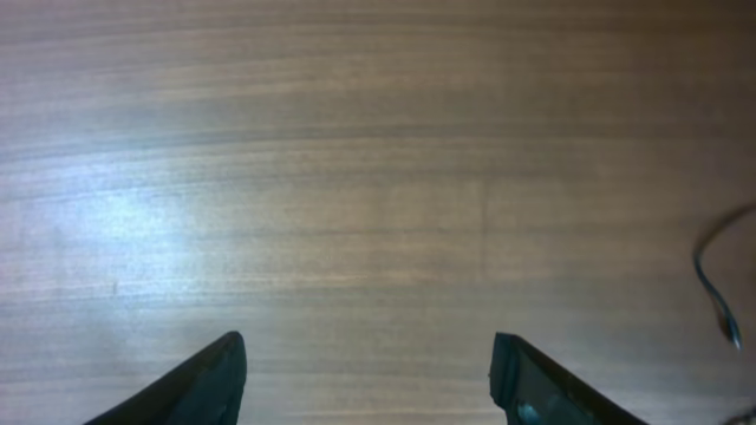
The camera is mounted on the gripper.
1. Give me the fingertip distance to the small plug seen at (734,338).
44.3 cm.
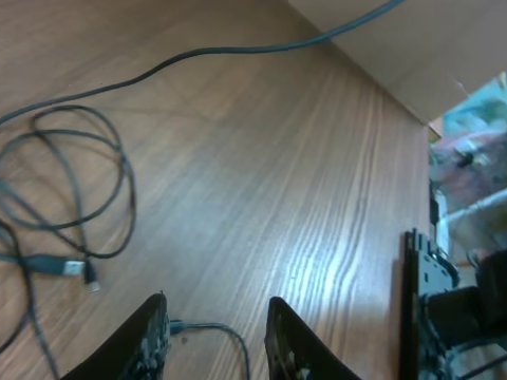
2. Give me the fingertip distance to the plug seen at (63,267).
22.4 cm.
